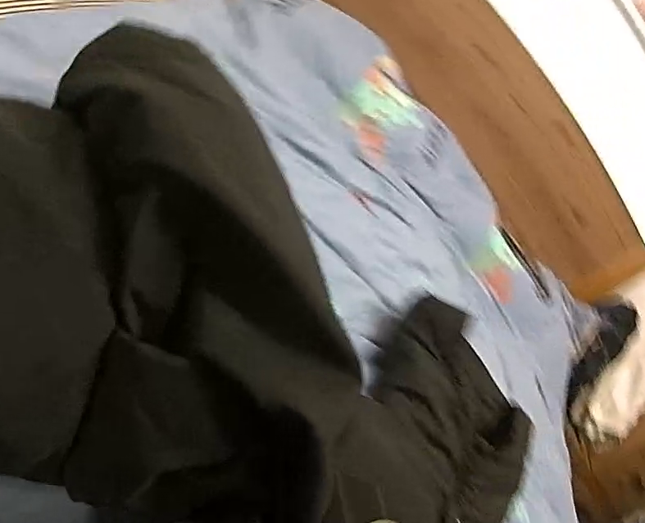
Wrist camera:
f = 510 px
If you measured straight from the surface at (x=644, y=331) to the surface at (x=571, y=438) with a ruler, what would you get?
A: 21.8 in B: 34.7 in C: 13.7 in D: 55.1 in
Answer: A
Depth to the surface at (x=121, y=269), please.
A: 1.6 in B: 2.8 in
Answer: B
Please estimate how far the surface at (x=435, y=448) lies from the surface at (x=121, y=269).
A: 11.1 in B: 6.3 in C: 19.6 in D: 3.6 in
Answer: C
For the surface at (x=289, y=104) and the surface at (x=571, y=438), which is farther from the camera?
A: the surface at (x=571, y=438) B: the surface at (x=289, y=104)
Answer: A
